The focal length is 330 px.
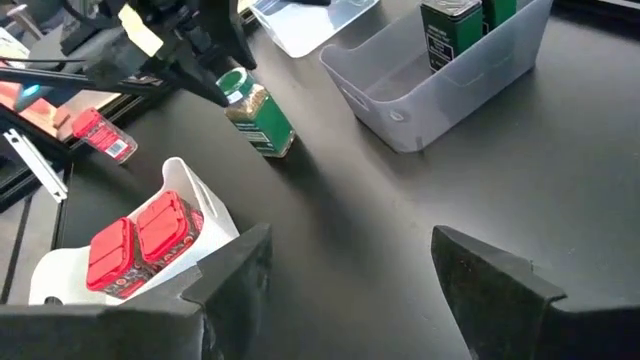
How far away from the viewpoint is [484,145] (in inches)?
12.11

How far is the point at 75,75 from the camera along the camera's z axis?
0.566 meters

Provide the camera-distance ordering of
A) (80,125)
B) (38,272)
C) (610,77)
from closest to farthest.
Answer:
(610,77), (38,272), (80,125)

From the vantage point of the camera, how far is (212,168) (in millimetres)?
451

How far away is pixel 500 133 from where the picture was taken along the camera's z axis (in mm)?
308

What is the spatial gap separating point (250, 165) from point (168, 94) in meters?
0.341

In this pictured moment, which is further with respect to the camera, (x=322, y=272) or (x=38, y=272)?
(x=38, y=272)

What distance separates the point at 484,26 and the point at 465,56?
0.073 meters

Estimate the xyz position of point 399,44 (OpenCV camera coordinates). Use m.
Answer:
(0.091, -0.166, 0.385)

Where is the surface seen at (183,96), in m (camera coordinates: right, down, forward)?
(-0.265, -0.165, 0.611)

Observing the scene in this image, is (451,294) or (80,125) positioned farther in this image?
(80,125)

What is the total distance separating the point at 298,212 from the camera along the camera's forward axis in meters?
0.349

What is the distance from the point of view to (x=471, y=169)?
29.9cm

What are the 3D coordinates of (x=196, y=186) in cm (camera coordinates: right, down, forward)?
(-12.6, 0.3, 32.0)

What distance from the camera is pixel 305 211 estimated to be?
346 mm

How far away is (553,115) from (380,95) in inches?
7.10

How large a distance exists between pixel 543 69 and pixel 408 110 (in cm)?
16.8

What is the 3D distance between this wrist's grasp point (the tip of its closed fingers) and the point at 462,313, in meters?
0.039

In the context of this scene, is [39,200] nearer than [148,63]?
No

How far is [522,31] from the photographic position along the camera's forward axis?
0.933 ft

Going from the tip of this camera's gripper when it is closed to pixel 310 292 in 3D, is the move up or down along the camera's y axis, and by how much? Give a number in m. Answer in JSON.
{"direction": "down", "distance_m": 0.080}

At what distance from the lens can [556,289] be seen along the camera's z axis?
2.40 inches

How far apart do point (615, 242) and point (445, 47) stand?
221 millimetres

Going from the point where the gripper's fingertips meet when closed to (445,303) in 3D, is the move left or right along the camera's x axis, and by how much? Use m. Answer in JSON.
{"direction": "right", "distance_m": 0.082}

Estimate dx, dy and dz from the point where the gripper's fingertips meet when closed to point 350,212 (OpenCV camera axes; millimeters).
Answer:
(16, 10, 214)

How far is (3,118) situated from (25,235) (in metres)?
0.204

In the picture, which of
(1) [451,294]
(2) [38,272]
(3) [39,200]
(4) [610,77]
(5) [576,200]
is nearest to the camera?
(1) [451,294]
